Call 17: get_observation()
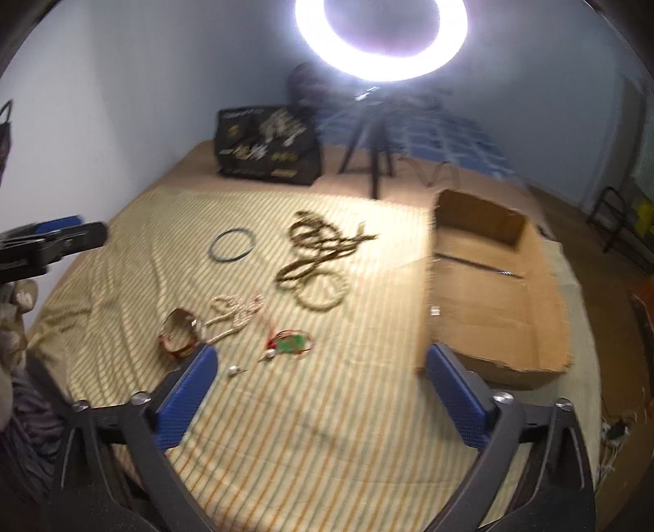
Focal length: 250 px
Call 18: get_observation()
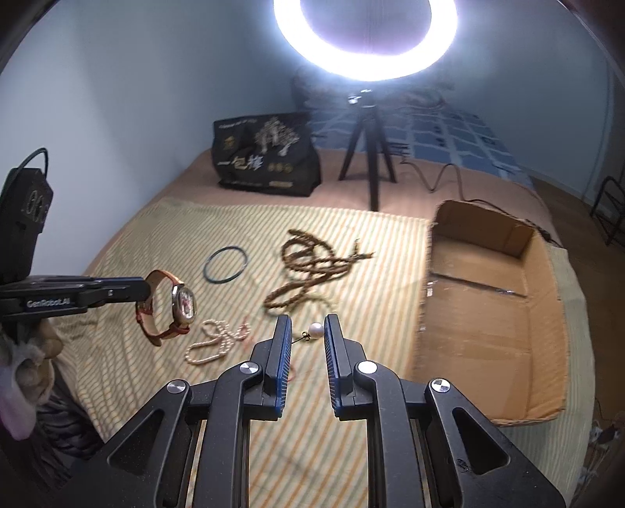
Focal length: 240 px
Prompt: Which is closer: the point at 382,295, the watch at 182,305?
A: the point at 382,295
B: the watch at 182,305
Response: B

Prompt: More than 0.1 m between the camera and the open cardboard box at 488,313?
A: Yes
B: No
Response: A

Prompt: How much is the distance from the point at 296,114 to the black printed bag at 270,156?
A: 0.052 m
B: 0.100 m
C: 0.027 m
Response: B

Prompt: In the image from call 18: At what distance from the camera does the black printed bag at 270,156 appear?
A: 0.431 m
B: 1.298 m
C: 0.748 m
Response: A

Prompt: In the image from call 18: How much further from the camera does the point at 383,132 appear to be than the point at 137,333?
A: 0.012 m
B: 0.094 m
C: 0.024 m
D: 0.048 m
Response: B

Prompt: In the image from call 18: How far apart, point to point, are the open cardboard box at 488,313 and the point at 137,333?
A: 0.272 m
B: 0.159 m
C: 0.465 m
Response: C

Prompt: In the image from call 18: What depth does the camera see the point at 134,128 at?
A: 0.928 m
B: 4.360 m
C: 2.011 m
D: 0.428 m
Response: D

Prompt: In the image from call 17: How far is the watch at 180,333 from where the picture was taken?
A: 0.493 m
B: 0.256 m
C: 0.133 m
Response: B

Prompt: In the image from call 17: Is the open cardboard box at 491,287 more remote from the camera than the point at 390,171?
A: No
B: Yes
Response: A

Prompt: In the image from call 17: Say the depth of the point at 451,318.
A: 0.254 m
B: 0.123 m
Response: A

